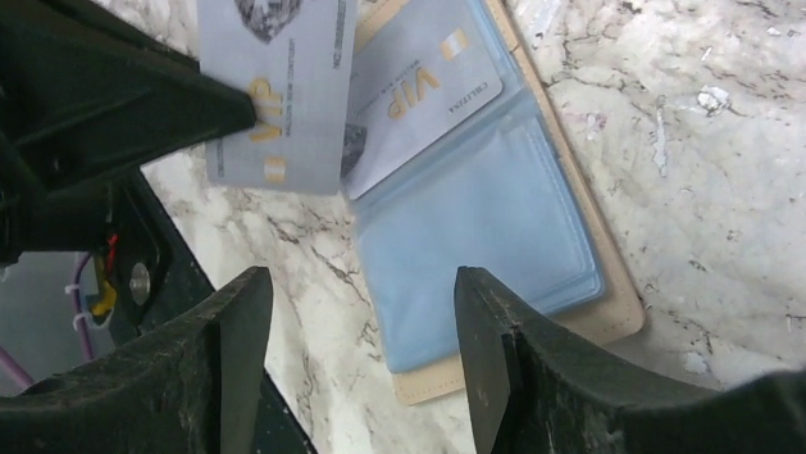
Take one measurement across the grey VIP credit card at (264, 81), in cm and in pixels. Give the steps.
Real size ≈ 4.9 cm
Edges: (213, 77), (347, 90)
Size in pixels = √((347 - 213)² + (90 - 77)²) = 135 px
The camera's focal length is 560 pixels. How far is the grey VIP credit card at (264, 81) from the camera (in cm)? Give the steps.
Distance from the camera = focal length × real size / size in pixels = 560 × 4.9 / 135 = 20.3 cm
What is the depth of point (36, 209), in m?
0.383
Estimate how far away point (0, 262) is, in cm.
36.6
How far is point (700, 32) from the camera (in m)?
0.156
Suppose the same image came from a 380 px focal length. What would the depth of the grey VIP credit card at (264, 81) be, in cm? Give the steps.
Distance from the camera = focal length × real size / size in pixels = 380 × 4.9 / 135 = 13.8 cm
